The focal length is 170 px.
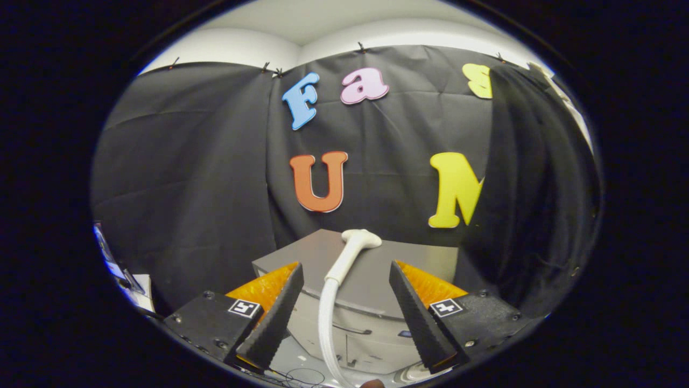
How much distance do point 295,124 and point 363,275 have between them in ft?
2.58

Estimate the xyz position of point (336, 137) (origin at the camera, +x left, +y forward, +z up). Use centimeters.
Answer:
(5.5, 68.2, 28.0)

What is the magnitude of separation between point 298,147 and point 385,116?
1.404ft

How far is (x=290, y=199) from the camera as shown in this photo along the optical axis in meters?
0.81

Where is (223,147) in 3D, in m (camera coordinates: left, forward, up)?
(0.574, 0.602, 0.251)

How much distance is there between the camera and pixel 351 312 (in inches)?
8.03

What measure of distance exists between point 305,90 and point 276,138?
0.32 metres

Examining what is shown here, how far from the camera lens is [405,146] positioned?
0.59 metres

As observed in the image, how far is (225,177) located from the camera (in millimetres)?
632

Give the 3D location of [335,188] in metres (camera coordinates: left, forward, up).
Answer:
(0.059, 0.720, 0.034)

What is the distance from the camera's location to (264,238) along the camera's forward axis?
0.82m

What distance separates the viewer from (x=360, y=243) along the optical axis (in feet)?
1.22

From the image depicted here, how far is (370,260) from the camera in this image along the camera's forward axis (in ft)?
1.13

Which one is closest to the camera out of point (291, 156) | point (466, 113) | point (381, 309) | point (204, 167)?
point (381, 309)

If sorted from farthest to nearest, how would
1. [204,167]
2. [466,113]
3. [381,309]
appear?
1. [204,167]
2. [466,113]
3. [381,309]

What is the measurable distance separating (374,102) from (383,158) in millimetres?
272

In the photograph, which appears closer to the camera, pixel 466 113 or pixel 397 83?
pixel 466 113

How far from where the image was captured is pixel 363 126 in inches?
25.02

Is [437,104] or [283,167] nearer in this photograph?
[437,104]

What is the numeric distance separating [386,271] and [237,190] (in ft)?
2.43

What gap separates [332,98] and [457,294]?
0.83m

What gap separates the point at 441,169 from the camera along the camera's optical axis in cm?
53.7

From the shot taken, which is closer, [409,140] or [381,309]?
[381,309]
